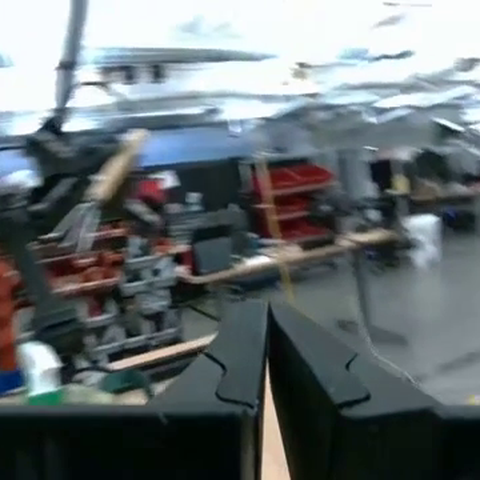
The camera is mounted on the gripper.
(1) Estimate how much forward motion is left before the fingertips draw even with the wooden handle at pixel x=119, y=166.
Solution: 368 millimeters.
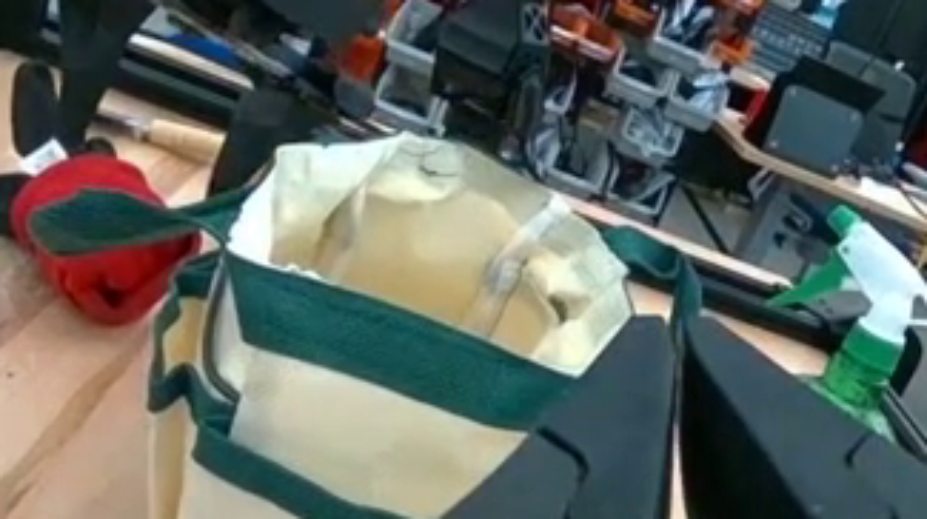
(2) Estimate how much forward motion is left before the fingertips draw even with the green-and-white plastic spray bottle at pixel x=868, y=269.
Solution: 352 millimeters.
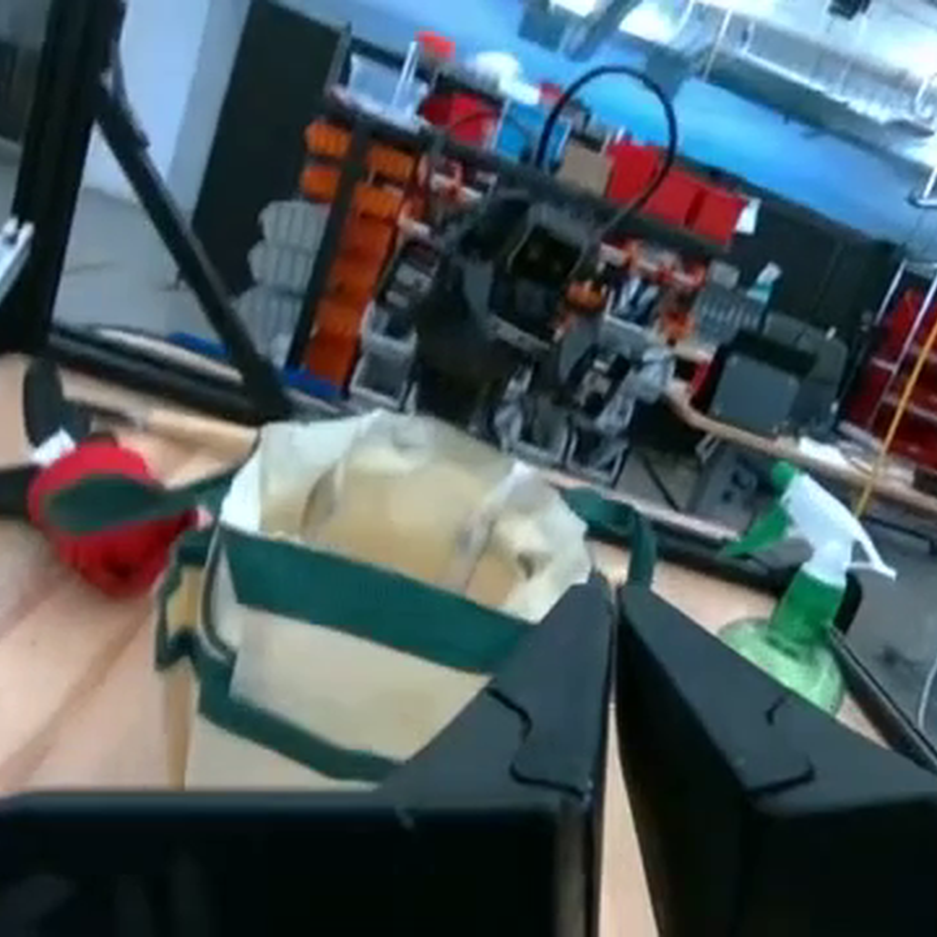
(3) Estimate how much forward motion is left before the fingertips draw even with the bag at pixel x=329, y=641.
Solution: 105 millimeters.
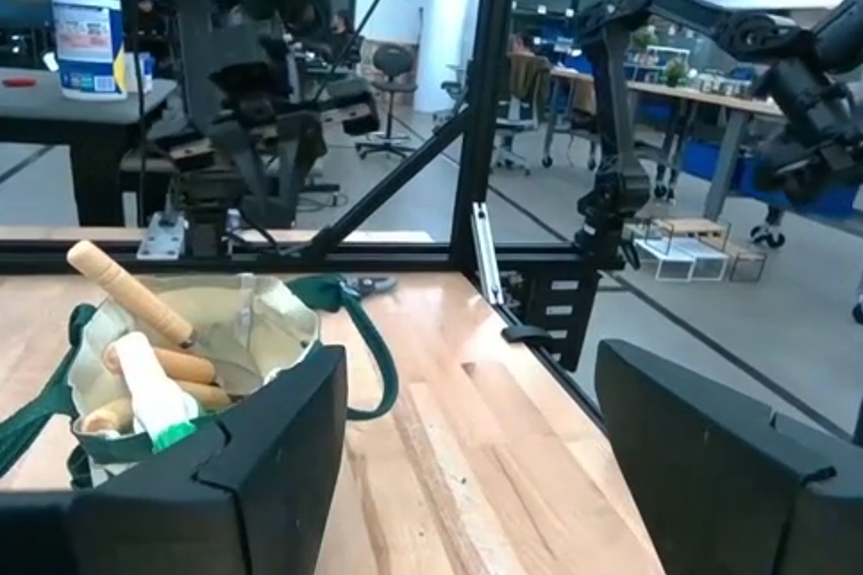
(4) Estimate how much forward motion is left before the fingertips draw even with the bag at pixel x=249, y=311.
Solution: 261 millimeters.
